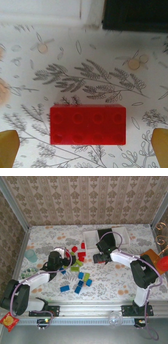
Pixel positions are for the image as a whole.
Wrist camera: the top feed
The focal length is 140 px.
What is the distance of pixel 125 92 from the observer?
0.132 metres

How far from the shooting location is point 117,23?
3.95 inches

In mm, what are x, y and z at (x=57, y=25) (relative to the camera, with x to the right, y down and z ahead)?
(-20, -45, 105)

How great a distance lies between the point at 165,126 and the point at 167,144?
2.45 inches

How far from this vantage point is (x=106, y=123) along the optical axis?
0.360 feet

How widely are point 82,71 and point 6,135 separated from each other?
0.265 ft

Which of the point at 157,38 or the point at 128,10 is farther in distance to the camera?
the point at 157,38

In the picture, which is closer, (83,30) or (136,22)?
(136,22)

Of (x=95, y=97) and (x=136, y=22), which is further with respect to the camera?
(x=95, y=97)

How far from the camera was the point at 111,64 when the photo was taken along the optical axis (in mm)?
132

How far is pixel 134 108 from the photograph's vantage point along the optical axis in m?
0.132

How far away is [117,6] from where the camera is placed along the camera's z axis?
9.0cm

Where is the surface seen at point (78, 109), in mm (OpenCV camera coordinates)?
(-4, 21, 110)

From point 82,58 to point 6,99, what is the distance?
0.276 ft

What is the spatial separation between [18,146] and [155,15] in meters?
0.133

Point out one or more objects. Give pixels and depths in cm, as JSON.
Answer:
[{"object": "red two-by-four studded plastic brick", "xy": [87, 124], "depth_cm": 11.0}]

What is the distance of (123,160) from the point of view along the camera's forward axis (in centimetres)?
13.2

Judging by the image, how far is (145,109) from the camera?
13.2 centimetres
